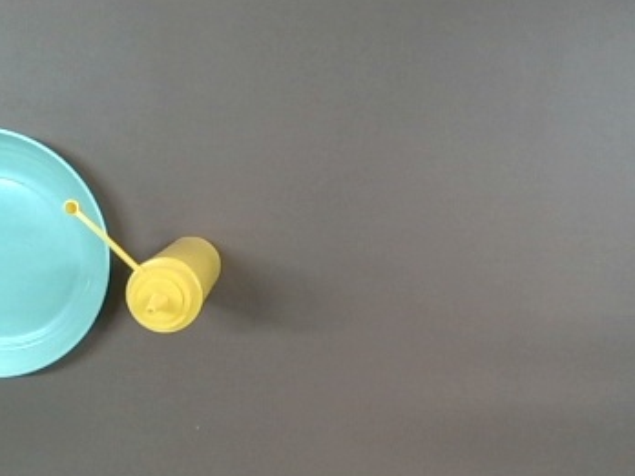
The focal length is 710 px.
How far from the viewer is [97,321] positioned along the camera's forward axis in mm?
575

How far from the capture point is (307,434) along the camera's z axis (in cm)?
58.9

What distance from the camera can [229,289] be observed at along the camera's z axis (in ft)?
1.890

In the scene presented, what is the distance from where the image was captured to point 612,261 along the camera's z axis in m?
0.585

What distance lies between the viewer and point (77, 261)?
56.1 centimetres

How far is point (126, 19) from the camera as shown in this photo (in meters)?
0.555

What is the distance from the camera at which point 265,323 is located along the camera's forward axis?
0.580 meters

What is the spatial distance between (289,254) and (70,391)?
0.218 meters

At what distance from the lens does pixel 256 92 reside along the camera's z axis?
56.2cm

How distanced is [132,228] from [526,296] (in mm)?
327

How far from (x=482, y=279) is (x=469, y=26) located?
0.200 metres

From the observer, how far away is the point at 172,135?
0.564 meters

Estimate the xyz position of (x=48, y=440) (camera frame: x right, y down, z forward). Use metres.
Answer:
(-0.230, 0.173, 0.584)

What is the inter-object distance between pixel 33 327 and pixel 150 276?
196 mm

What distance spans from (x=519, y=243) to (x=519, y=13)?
17.9 cm

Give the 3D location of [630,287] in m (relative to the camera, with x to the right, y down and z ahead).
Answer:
(0.256, 0.041, 0.587)

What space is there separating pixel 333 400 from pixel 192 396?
4.65 inches

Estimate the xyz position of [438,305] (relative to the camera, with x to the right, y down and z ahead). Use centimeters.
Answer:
(9.9, 5.6, 58.2)
